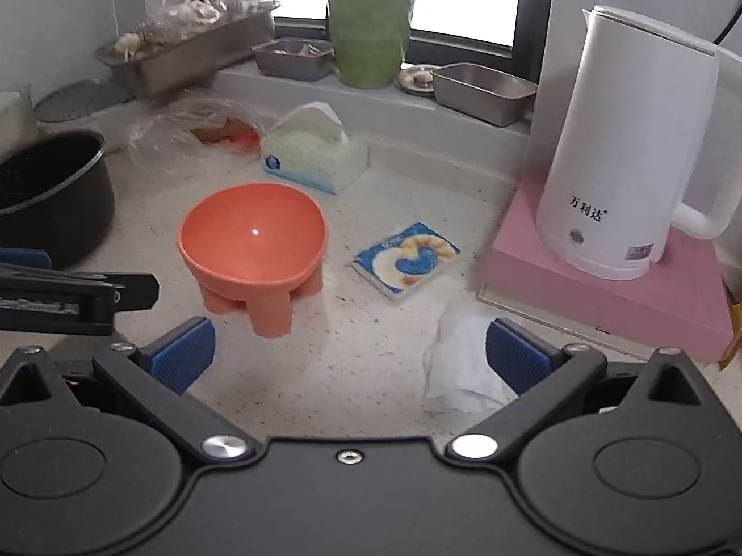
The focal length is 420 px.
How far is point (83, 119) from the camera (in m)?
0.588
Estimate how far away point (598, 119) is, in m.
0.269
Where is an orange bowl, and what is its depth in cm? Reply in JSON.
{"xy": [252, 234], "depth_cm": 40.5}
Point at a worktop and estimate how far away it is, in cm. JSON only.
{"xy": [377, 353], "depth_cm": 36.0}
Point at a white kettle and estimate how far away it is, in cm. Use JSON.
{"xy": [638, 143], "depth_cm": 25.2}
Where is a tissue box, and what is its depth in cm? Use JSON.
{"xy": [315, 155], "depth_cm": 54.4}
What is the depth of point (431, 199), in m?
0.548
